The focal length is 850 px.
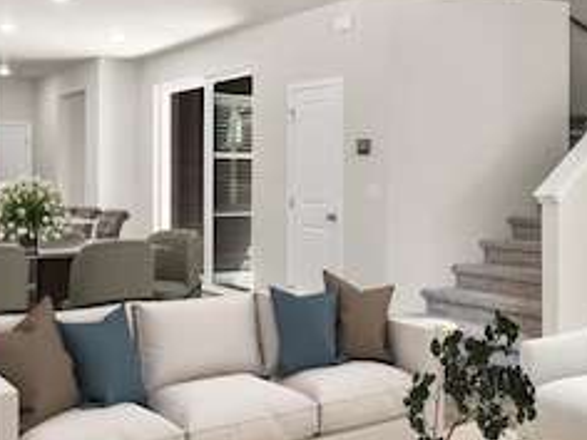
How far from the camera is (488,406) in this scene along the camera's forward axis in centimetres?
235

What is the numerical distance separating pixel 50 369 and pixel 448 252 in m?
4.00

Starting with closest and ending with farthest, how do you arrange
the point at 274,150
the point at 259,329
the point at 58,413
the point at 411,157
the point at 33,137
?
1. the point at 58,413
2. the point at 259,329
3. the point at 411,157
4. the point at 274,150
5. the point at 33,137

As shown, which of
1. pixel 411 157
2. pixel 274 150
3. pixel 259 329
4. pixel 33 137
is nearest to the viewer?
pixel 259 329

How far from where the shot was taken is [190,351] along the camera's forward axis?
3.56 meters

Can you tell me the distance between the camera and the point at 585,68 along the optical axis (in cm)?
755

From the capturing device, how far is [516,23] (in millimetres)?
6606

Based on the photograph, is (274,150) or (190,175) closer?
(274,150)

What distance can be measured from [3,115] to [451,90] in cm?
815

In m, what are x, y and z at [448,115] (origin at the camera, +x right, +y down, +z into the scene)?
(1.20, -0.81, 6.40)

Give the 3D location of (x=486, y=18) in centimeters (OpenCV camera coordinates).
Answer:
(152, -159, 649)

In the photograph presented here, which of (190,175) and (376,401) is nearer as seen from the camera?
(376,401)

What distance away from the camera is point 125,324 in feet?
11.1

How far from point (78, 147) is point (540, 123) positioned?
6.94 m

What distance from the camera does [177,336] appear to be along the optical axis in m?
3.55

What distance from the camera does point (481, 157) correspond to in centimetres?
655

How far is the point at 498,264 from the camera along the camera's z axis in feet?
20.6

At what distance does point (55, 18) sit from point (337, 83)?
2.78m

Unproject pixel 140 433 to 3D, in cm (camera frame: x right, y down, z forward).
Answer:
(-52, 73, 301)

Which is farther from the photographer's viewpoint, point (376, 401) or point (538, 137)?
point (538, 137)

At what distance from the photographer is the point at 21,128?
41.2 feet

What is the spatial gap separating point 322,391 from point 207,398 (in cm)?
47

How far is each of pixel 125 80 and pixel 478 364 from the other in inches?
342
